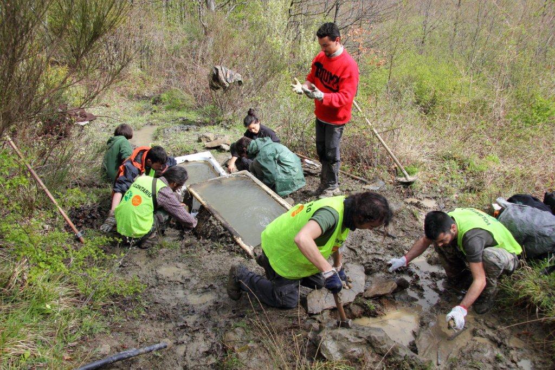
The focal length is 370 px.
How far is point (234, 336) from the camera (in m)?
2.818
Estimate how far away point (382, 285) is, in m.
3.436
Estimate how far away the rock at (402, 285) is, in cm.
356.1
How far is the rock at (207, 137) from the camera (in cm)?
702.3
